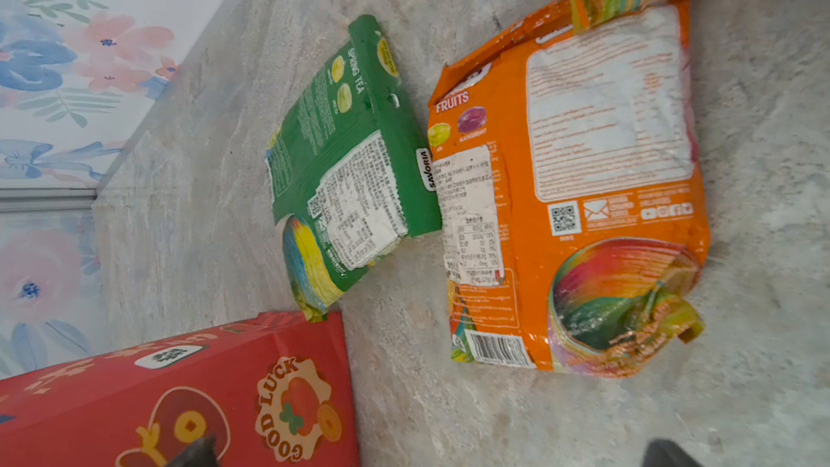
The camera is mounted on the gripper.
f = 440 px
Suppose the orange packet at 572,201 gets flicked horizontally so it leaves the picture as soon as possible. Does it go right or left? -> right
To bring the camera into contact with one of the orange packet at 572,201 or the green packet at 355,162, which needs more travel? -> the green packet
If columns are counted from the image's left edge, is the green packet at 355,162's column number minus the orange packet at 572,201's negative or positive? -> negative
